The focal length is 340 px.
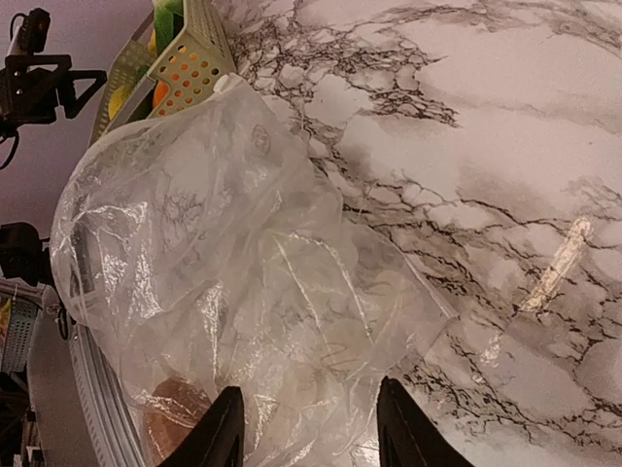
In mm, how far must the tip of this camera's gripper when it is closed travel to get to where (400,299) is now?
90

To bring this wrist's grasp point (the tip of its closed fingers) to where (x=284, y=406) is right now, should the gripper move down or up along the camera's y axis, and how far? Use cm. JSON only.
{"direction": "down", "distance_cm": 5.1}

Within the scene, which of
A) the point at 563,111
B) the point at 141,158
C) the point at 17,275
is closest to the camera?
the point at 563,111

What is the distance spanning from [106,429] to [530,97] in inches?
20.23

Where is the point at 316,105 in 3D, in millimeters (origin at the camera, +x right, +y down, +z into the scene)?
(10, -97, 248)

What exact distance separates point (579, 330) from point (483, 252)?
0.062m

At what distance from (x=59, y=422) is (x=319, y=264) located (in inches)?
23.66

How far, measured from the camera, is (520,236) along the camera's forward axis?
5.45 inches

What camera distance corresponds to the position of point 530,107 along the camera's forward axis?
148 mm

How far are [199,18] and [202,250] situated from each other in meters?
0.309

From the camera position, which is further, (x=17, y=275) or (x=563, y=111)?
(x=17, y=275)

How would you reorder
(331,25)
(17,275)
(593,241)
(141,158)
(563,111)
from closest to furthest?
(593,241) → (563,111) → (141,158) → (331,25) → (17,275)

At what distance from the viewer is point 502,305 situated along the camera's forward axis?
0.135 meters

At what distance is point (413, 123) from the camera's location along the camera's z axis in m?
0.192

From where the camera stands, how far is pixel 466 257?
0.502ft

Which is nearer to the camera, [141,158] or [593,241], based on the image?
[593,241]

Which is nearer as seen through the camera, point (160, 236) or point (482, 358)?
point (482, 358)

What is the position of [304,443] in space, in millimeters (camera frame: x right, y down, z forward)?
(1, 124, 169)

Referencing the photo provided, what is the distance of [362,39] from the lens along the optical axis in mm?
241

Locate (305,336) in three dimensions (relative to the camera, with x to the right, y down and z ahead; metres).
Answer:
(0.002, 0.060, 0.185)

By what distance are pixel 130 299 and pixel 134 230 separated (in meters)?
0.041

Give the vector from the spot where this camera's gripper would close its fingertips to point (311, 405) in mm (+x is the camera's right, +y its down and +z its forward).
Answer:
(4, 47, 79)

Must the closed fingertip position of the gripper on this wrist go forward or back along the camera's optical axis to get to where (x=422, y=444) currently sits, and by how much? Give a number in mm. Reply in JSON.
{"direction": "back", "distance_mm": 33}

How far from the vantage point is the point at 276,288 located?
0.199 meters

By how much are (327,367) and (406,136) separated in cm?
14.3

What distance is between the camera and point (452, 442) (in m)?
0.128

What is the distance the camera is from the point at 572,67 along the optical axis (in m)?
0.135
